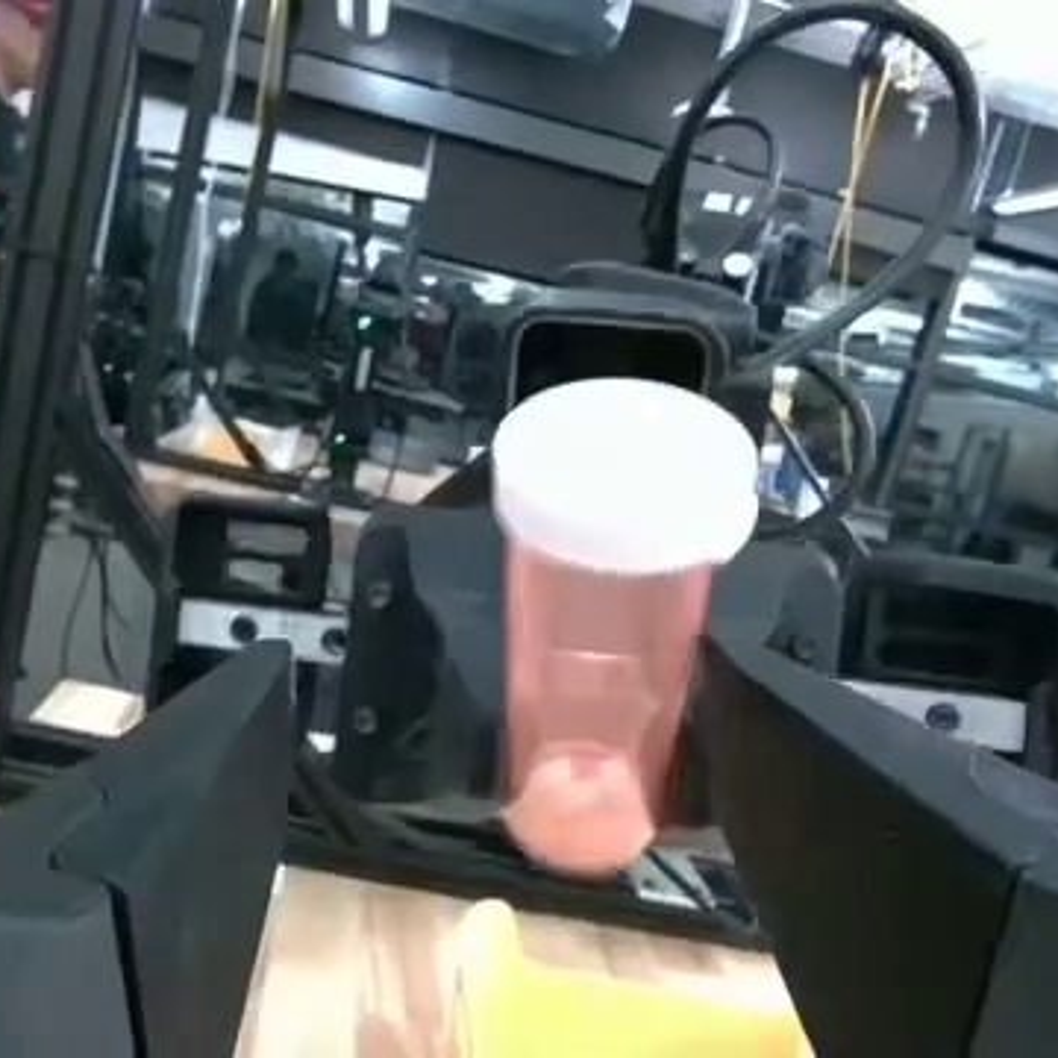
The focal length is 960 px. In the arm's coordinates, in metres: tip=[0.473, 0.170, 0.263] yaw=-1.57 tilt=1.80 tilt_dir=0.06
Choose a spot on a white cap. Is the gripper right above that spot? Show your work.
White cap: pixel (621, 451)
Spot straight below the gripper: (518, 685)
Error right in the picture ≈ 0.002 m
Error up in the picture ≈ -0.013 m (as if seen from straight overhead; perspective puts the point's pixel above the landing spot)
Picture right, in the arm's axes = (cos(yaw), sin(yaw)) = (cos(-1.57), sin(-1.57)) = (0.001, -1.000)
Picture up, in the arm's axes = (-sin(yaw), cos(yaw)) = (1.000, 0.001)
Move = error right × picture right + error up × picture up = 0.002 × (0.001, -1.000) + (-0.013) × (1.000, 0.001) = (-0.013, -0.002) m
New position = tip + move = (0.473, 0.170) + (-0.013, -0.002) = (0.460, 0.168) m
Distance to move = √((-0.013)² + (-0.002)²) = 0.013 m
Lined up (within 0.02 m)? 0.013 < 0.02, so yes
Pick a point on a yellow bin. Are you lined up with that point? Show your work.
Yellow bin: pixel (536, 1012)
Spot straight below the gripper: (518, 685)
Error right in the picture ≈ 0.079 m
Error up in the picture ≈ 0.239 m (as if seen from straight overhead; perspective puts the point's pixel below the landing spot)
Picture right, in the arm's axes = (cos(yaw), sin(yaw)) = (cos(-1.57), sin(-1.57)) = (0.001, -1.000)
Picture up, in the arm's axes = (-sin(yaw), cos(yaw)) = (1.000, 0.001)
Move = error right × picture right + error up × picture up = 0.079 × (0.001, -1.000) + 0.239 × (1.000, 0.001) = (0.239, -0.079) m
New position = tip + move = (0.473, 0.170) + (0.239, -0.079) = (0.712, 0.091) m
Distance to move = √(0.239² + (-0.079)²) = 0.252 m
Lined up (within 0.02 m)? 0.252 ≥ 0.02, so no
